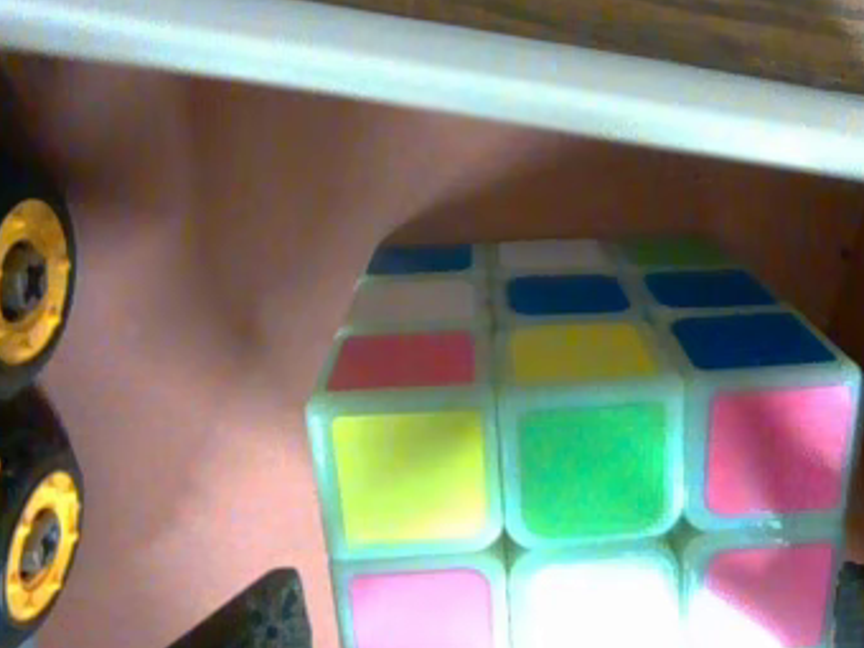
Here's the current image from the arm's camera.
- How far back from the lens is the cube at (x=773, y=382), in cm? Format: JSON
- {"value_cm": 8.7}
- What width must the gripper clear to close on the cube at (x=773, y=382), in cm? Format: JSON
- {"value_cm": 1.9}
